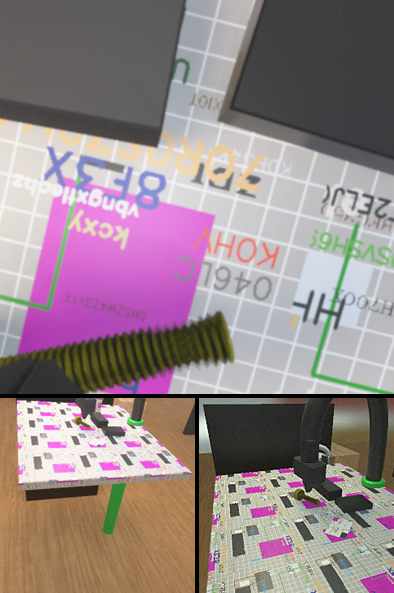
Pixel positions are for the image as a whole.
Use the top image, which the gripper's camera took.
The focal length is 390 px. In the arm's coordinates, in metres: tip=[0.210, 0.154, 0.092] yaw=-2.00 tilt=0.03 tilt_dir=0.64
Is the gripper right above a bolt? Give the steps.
Bolt: pixel (80, 362)
Spot straight below the gripper: (53, 357)
Error right in the image ≈ 0.009 m
Error up in the image ≈ 0.001 m
Image right, in the arm's axes = (cos(yaw), sin(yaw)) = (cos(-2.00), sin(-2.00)) = (-0.416, -0.909)
Image up, in the arm's axes = (-sin(yaw), cos(yaw)) = (0.909, -0.416)
Move = error right × image right + error up × image up = 0.009 × (-0.416, -0.909) + 0.001 × (0.909, -0.416) = (-0.003, -0.009) m
Target = tip + move = (0.210, 0.154) + (-0.003, -0.009) = (0.207, 0.145) m
Length of the move = √((-0.003)² + (-0.009)²) = 0.009 m
Lined up (within 0.02 m)? 0.009 < 0.02, so yes
